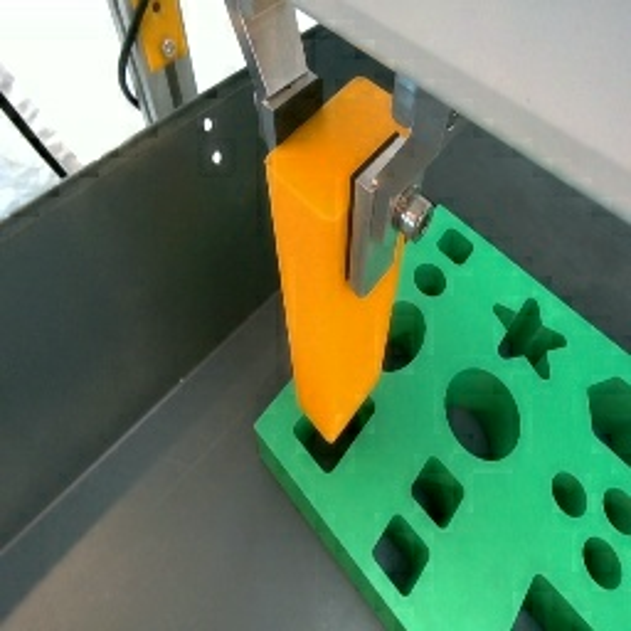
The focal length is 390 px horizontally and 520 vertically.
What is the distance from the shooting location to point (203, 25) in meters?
0.382

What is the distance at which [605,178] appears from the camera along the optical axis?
0.213ft

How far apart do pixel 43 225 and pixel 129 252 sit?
0.052m

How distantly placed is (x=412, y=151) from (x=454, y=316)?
21.0cm

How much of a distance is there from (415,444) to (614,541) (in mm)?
125

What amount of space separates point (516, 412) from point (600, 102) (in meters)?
0.248

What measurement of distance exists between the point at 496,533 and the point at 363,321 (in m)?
0.150

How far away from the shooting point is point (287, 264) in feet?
0.473

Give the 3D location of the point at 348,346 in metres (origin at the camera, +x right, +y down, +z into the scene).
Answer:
(0.018, 0.011, 0.175)

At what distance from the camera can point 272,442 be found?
0.851 feet

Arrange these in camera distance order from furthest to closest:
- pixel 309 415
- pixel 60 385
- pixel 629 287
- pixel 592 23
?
1. pixel 629 287
2. pixel 60 385
3. pixel 309 415
4. pixel 592 23

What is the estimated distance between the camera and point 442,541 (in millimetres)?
234

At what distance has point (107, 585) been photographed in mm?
265

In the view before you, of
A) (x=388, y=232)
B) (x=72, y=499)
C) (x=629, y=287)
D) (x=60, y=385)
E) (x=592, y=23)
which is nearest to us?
(x=592, y=23)

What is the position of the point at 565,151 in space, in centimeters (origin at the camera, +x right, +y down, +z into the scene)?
(4.5, -2.2, 6.7)

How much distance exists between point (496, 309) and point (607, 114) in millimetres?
274

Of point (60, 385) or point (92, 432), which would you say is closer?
point (60, 385)

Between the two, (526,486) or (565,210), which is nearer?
(526,486)

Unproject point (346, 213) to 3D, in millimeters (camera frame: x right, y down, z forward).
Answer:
(11, -23, 116)

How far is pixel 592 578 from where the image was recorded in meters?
0.247

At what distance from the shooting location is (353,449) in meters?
0.258

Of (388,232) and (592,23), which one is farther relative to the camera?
(388,232)

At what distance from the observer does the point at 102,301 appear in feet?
0.864
